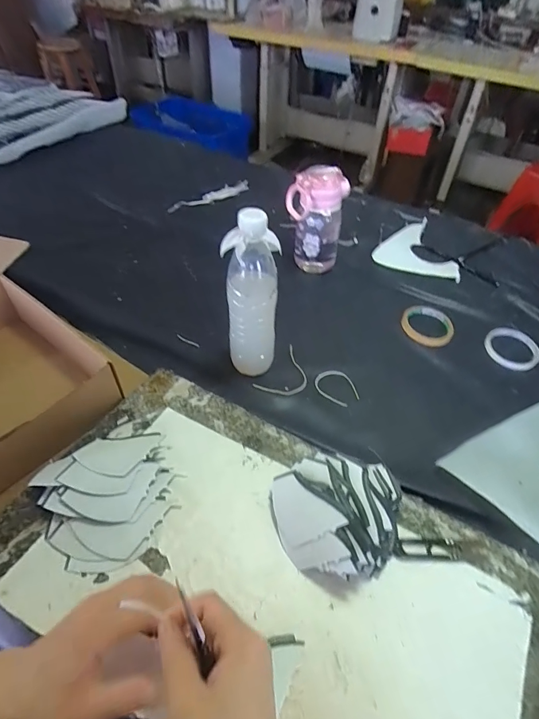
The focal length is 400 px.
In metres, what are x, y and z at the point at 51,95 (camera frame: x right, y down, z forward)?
(-0.655, -0.794, 1.264)

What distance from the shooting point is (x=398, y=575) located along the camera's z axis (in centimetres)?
38.9

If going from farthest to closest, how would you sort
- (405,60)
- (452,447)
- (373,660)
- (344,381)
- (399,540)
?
(405,60), (344,381), (452,447), (399,540), (373,660)

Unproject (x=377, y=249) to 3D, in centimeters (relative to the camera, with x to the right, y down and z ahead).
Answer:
(22.8, -23.0, 84.9)

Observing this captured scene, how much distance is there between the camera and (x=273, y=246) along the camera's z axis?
1.585 ft

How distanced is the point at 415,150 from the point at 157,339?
2.23 meters

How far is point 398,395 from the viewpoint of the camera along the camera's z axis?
1.856 feet

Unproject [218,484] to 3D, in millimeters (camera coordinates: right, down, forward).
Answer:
(-57, 142, 450)

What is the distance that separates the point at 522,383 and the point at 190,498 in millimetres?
514

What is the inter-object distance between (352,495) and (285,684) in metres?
0.17

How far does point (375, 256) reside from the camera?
32.90 inches

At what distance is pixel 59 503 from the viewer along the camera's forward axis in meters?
0.41

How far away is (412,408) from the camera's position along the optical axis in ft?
1.80

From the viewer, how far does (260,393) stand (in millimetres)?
576

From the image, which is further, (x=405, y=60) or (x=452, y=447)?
(x=405, y=60)

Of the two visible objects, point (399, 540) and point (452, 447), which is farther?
point (452, 447)

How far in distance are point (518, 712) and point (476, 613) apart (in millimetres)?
74

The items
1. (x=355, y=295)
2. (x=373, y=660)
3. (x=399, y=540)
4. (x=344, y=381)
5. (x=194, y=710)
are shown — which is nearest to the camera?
(x=194, y=710)

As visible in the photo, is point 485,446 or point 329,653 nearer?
point 329,653

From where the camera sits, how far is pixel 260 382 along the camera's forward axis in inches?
23.38

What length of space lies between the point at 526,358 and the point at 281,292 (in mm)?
438

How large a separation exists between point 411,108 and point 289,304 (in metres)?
2.08

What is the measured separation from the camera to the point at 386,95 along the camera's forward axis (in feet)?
7.33
